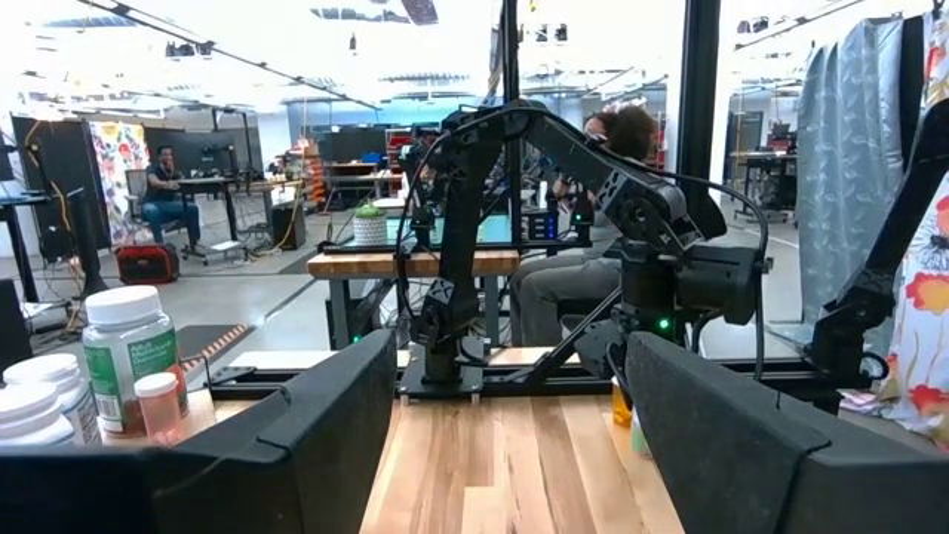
**Question:** As seen in the frame, on which horizontal side of the white bottle seen at (54, 368) are the fingertips?
**Answer:** right

**Question:** Is the white cap seen at (123, 304) located left or right of the gripper in the camera view?
**Answer:** left

**Question:** Would a 20 centimeters advance along the gripper axis move the fingertips beyond the level of the white cap seen at (123, 304)? (Y/N)
**Answer:** N

